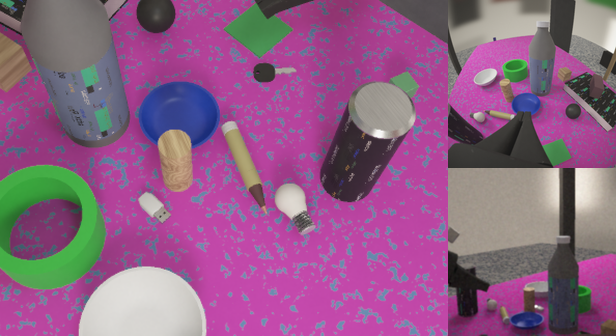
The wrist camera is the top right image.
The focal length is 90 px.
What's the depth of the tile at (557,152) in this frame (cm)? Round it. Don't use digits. Sixteen centimetres
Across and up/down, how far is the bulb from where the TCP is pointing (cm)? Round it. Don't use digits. Left: fourteen centimetres; down: six centimetres
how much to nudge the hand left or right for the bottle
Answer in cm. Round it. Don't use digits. Right: two centimetres
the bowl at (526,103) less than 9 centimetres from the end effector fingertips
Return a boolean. False
